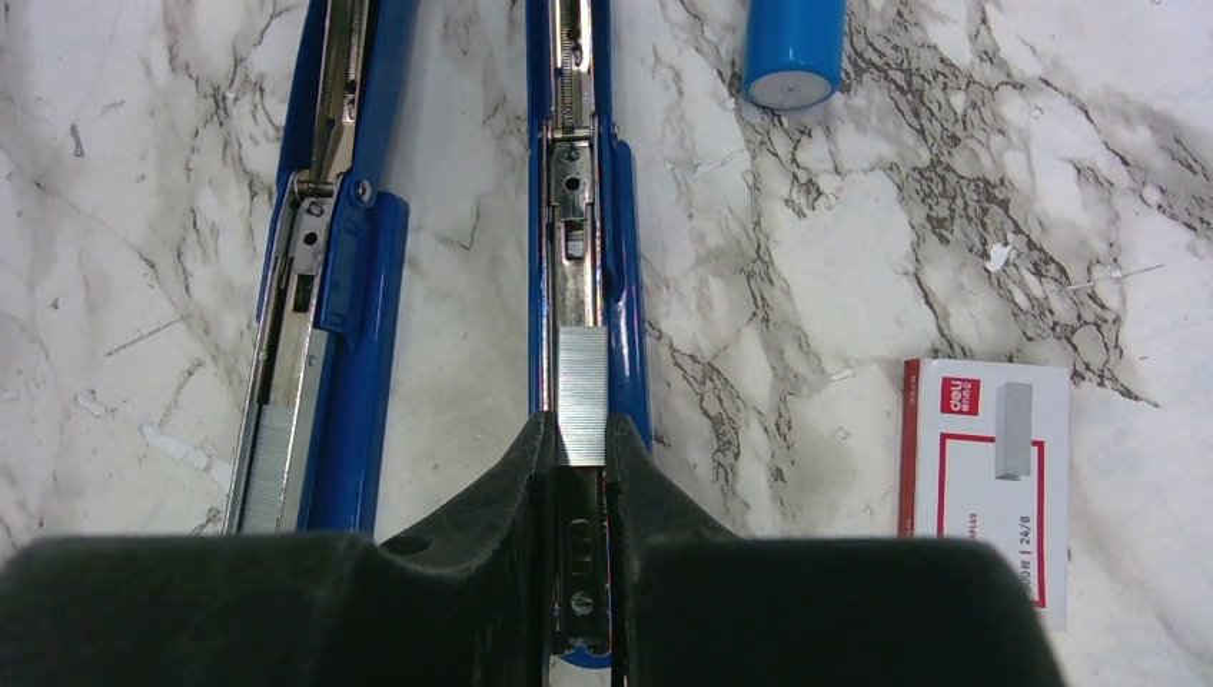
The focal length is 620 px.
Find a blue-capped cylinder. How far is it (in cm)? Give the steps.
Pixel: (810, 57)
Edge pixels: (745, 54), (840, 54)
Size in the image = 840 − 745 = 95 px
Physical size ≈ 2.5 cm
Distance = focal length × physical size ÷ size in the image = 620 × 2.5 ÷ 95 = 16.3 cm
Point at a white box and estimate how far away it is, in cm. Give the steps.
Pixel: (987, 408)
Edge pixels: (902, 492), (1066, 496)
Size in the image = √((1066 − 902)² + (496 − 492)²) = 164 px
Physical size ≈ 4.1 cm
Distance = focal length × physical size ÷ size in the image = 620 × 4.1 ÷ 164 = 15.5 cm
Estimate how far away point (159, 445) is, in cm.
19.8
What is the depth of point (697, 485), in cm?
18.1
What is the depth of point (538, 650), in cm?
9.7
